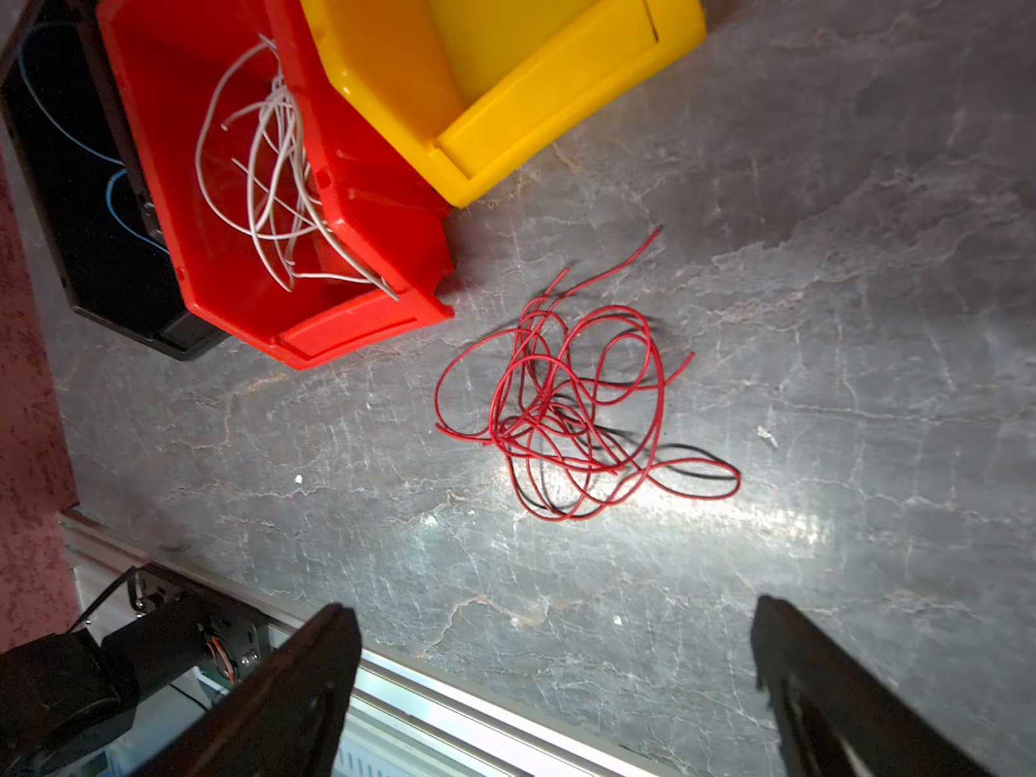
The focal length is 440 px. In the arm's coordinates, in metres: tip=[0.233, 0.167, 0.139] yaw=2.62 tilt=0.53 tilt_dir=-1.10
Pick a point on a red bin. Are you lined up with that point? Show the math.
Red bin: at (175, 44)
Going straight down, the gripper lands at: (670, 445)
Gap right in the image ≈ -0.254 m
Gap up in the image ≈ 0.185 m
Image right, in the arm's axes = (cos(yaw), sin(yaw)) = (cos(2.62), sin(2.62)) = (-0.867, 0.498)
Image up, in the arm's axes = (-sin(yaw), cos(yaw)) = (-0.498, -0.867)
Move = gap right × image right + gap up × image up = -0.254 × (-0.867, 0.498) + 0.185 × (-0.498, -0.867) = (0.128, -0.287) m
Target = tip + move = (0.233, 0.167) + (0.128, -0.287) = (0.361, -0.120) m
Distance to move = √(0.128² + (-0.287)²) = 0.314 m
Lined up (within 0.02 m)? 0.314 ≥ 0.02, so no
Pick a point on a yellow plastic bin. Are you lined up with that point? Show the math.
Yellow plastic bin: at (472, 79)
Going straight down, the gripper lands at: (670, 445)
Gap right in the image ≈ -0.104 m
Gap up in the image ≈ 0.164 m
Image right, in the arm's axes = (cos(yaw), sin(yaw)) = (cos(2.62), sin(2.62)) = (-0.867, 0.498)
Image up, in the arm's axes = (-sin(yaw), cos(yaw)) = (-0.498, -0.867)
Move = gap right × image right + gap up × image up = -0.104 × (-0.867, 0.498) + 0.164 × (-0.498, -0.867) = (0.008, -0.194) m
Target = tip + move = (0.233, 0.167) + (0.008, -0.194) = (0.241, -0.027) m
Distance to move = √(0.008² + (-0.194)²) = 0.194 m
Lined up (within 0.02 m)? 0.194 ≥ 0.02, so no
